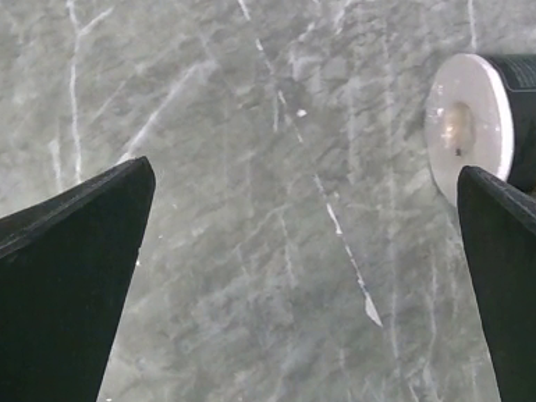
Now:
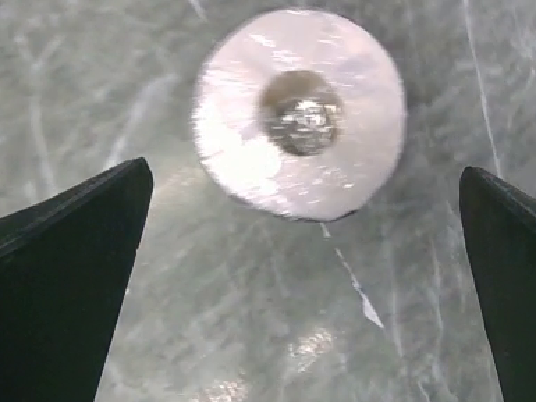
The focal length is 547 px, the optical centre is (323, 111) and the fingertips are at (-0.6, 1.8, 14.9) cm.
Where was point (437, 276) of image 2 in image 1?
[434, 282]
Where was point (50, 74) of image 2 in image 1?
[94, 41]
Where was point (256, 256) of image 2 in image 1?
[271, 243]
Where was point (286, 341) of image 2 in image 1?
[289, 331]
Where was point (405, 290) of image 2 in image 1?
[405, 292]
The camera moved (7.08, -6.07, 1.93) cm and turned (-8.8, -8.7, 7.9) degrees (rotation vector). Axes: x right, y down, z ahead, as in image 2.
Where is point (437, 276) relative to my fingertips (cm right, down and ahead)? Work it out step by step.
In image 1: (434, 282)
Lens distortion: small
Corrected for the turn = (434, 282) rotated by (8.8, 8.7, -7.9) degrees = (536, 176)
Parallax in y = 176 - 276 = -100 px
Pixels from centre = 176 - 111 = 65 px
Depth = (focal length × move down - pixels from centre × move ahead) / parallax = (547 × (-6.07) - 65 × 1.93) / (-100) = (-3320.29 - 125.45) / (-100) = -3445.74 / (-100) = 34.5 cm
Right of the camera = (x - centre x) × depth / focal length = (437 - 323) × 34.5 / 547 = 7.2 cm
Down from the camera = (y - centre y) × depth / focal length = (276 - 111) × 34.5 / 547 = 10.4 cm
From the fingertips = (right, down, depth) - fingertips = (7.2, 10.4, 34.5) - (-0.6, 1.8, 14.9) = (7.8, 8.6, 19.6) cm
Would the fingertips close on that exact spot? no
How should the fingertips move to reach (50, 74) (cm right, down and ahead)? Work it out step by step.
In image 1: (94, 41)
Lens distortion: small
Corrected for the turn = (94, 41) rotated by (8.8, 8.7, -7.9) degrees = (169, -14)
Parallax in x = 169 - 50 = 119 px
Pixels from centre = 169 - 323 = -154 px
Depth = (focal length × move right - pixels from centre × move ahead) / parallax = (547 × 7.08 - (-154) × 1.93) / 119 = (3872.76 - (-297.22)) / 119 = 4169.98 / 119 = 35.0 cm
Right of the camera = (x - centre x) × depth / focal length = (50 - 323) × 35.0 / 547 = -17.5 cm
Down from the camera = (y - centre y) × depth / focal length = (74 - 111) × 35.0 / 547 = -2.4 cm
From the fingertips = (right, down, depth) - fingertips = (-17.5, -2.4, 35.0) - (-0.6, 1.8, 14.9) = (-16.9, -4.2, 20.1) cm
Would the fingertips close on that exact spot? no
